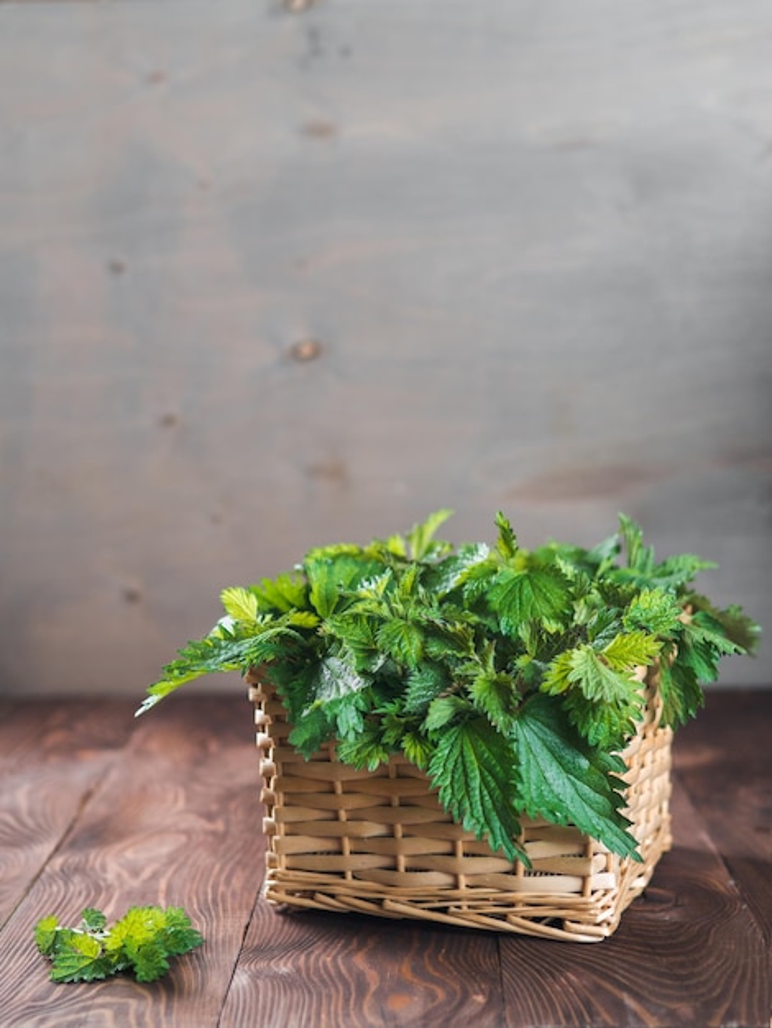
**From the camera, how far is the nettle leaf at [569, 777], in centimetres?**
84.8

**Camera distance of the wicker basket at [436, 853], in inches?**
35.2

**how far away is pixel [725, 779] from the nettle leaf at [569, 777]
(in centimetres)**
37.7

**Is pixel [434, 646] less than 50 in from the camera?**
Yes

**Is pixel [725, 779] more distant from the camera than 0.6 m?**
Yes

